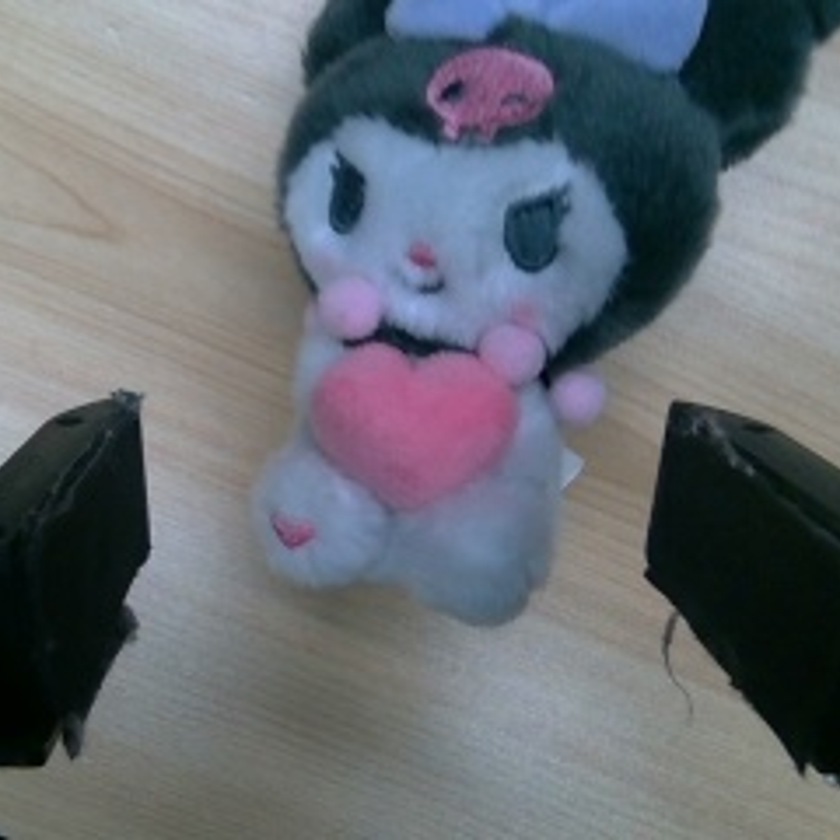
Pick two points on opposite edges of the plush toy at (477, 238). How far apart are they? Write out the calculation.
True span ~ 6.5 cm
Opposite edges: (289, 136), (642, 328)
Span in the image = sqrt((642 - 289)**2 + (328 - 136)**2) = 402 px
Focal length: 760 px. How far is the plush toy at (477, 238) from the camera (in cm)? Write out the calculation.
Distance from the camera = focal length * true span / span in the image = 760 * 6.5 / 402 = 12.3 cm
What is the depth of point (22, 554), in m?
0.07
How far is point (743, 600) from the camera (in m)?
0.08
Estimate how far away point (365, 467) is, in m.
0.11
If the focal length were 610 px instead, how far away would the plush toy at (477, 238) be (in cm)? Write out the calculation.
Distance from the camera = focal length * true span / span in the image = 610 * 6.5 / 402 = 9.9 cm
